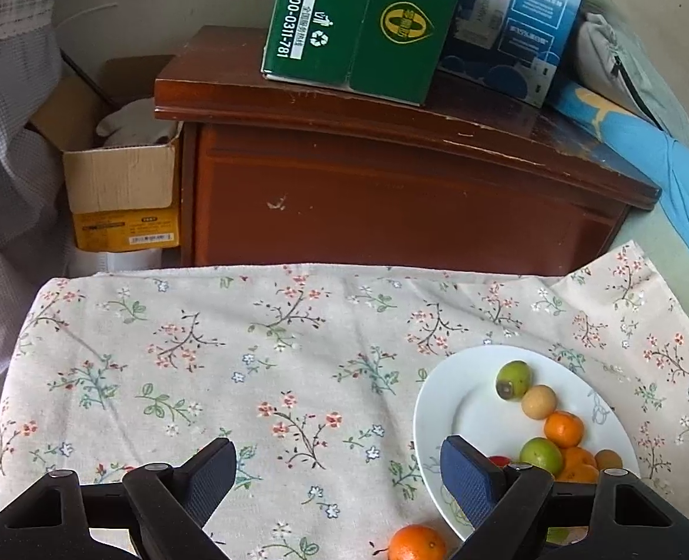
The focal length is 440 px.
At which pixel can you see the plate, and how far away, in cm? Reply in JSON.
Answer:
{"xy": [463, 404], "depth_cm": 30.7}

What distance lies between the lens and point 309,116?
11.22 inches

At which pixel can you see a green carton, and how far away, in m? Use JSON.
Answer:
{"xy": [357, 10], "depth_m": 0.248}

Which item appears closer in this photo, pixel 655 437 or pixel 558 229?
pixel 655 437

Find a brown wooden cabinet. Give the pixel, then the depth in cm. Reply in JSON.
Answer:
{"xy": [398, 198], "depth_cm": 36.2}

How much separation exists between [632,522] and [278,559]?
7.61 inches

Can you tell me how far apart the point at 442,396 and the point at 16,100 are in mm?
482

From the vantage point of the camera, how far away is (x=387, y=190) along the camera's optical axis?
0.353 m

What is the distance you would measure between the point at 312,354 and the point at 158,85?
0.221 m

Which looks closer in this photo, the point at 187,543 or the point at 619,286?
the point at 187,543

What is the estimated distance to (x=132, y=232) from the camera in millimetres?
471

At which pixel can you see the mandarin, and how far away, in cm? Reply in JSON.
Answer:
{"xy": [416, 548], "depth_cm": 19.9}

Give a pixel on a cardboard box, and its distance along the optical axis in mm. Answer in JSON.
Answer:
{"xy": [122, 192], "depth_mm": 421}

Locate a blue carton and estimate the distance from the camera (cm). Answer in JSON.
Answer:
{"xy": [516, 10], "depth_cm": 45.5}

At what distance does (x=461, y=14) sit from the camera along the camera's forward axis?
47.9 cm

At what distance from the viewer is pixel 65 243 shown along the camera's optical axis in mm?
457

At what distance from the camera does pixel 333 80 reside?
27.8 centimetres

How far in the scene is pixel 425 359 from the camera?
344 mm

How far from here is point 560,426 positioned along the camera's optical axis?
11.11 inches

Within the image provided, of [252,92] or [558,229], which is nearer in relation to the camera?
[252,92]

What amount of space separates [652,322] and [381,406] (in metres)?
0.317

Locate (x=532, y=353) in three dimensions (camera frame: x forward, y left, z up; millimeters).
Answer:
(359, -166, -61)

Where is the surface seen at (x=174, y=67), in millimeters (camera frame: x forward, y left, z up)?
(285, 125, 163)
